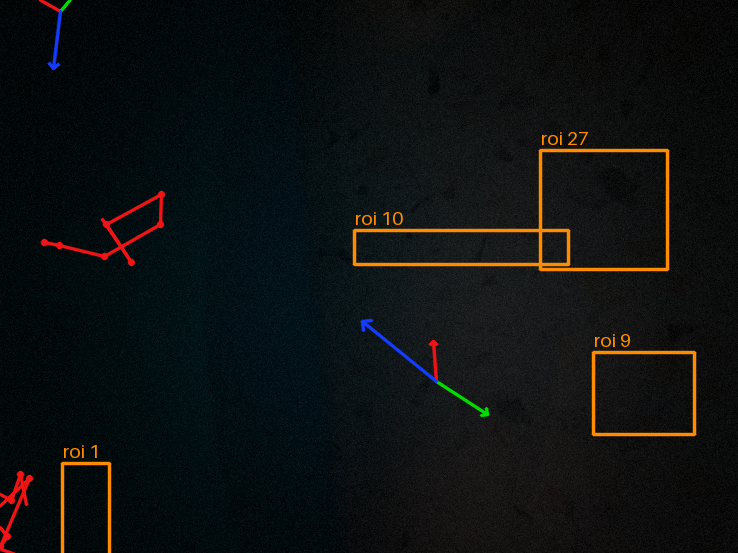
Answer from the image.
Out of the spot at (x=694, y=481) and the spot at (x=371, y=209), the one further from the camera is the spot at (x=371, y=209).
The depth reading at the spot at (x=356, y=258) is 4 inches.
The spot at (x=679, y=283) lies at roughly 3 inches from the camera.
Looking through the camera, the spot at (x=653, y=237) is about 3 inches away.
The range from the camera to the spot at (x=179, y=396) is 4 inches.
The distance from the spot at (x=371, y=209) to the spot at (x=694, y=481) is 2 inches.
